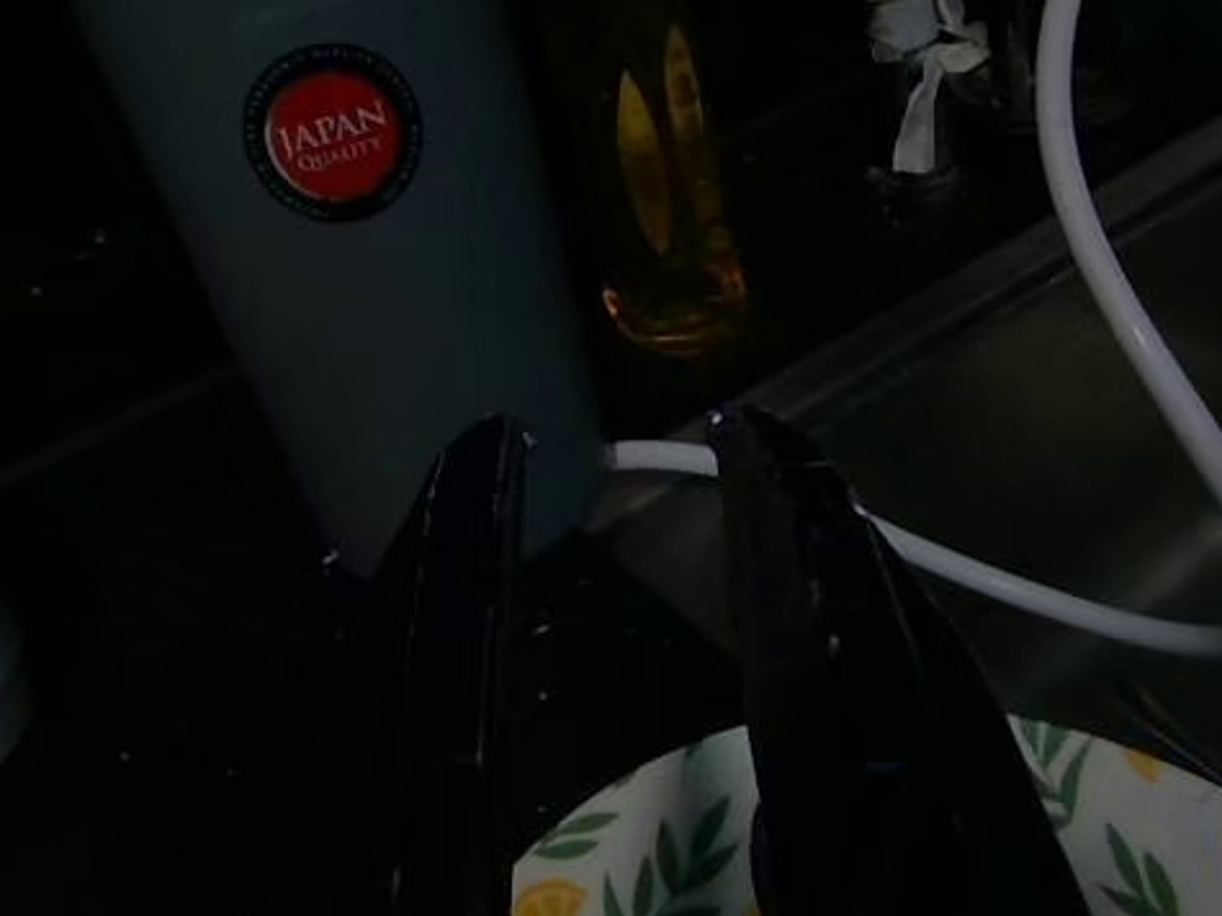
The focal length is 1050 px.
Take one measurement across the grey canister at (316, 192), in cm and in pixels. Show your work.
Actual size ≈ 10.3 cm
Edges: (181, 234), (531, 128)
Size in the image = √((531 − 181)² + (234 − 128)²) = 366 px
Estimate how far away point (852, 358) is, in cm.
44.0
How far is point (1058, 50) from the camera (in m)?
0.343
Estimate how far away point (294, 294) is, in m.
0.288
